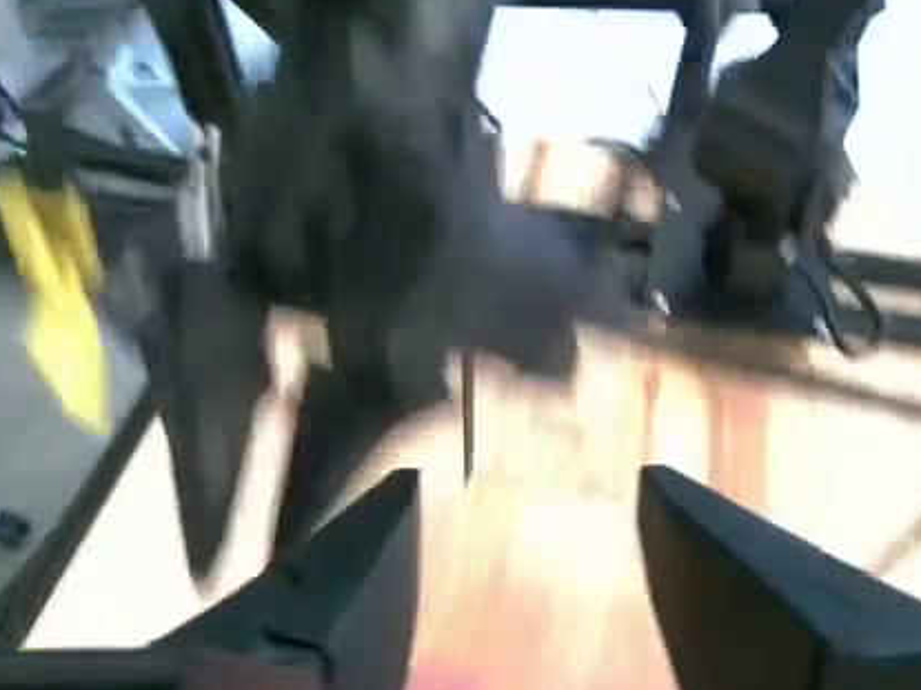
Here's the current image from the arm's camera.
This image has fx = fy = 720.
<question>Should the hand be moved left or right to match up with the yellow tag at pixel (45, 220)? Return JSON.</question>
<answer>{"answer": "left"}</answer>
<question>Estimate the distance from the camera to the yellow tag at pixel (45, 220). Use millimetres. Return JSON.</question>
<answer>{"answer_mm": 138}</answer>
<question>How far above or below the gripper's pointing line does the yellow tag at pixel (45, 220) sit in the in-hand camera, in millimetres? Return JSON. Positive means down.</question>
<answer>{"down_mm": -35}</answer>
